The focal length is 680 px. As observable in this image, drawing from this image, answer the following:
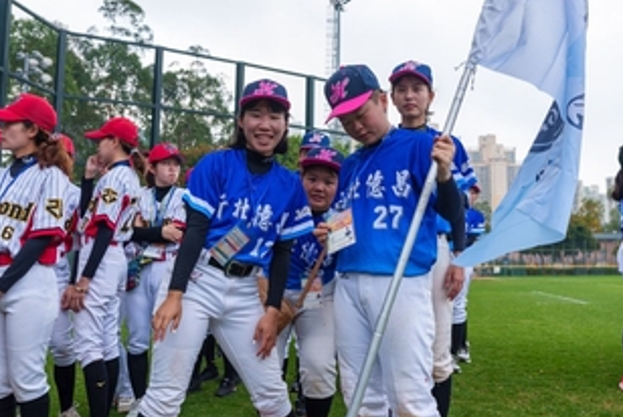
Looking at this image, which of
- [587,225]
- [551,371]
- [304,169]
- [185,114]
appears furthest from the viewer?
[587,225]

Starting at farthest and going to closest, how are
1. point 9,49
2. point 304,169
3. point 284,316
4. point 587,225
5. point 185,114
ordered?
point 587,225 > point 185,114 > point 9,49 > point 304,169 > point 284,316

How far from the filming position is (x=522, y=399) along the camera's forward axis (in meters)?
6.02

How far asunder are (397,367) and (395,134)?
1095 mm

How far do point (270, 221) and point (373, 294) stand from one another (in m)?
0.70

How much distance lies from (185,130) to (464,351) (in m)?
6.55

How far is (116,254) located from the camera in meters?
5.16

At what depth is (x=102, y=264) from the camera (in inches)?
199

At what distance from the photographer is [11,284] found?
373cm

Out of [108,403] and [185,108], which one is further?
[185,108]

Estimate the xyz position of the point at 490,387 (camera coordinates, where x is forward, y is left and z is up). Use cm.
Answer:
(654, -172, -171)

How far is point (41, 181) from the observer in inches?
155

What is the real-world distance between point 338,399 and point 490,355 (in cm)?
314

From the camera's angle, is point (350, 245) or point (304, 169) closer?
point (350, 245)

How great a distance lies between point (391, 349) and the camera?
3.05m

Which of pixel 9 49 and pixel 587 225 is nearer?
pixel 9 49

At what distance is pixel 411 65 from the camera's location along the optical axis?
13.3 ft

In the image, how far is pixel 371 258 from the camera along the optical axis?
3099 millimetres

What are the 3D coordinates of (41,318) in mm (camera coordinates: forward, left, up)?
(3832, 1472, -595)

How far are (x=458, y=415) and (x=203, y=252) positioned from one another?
9.85 feet

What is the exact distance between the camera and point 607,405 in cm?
577

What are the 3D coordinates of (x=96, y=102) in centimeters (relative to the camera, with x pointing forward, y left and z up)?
(1111, 348, 174)

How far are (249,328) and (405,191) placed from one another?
1067mm
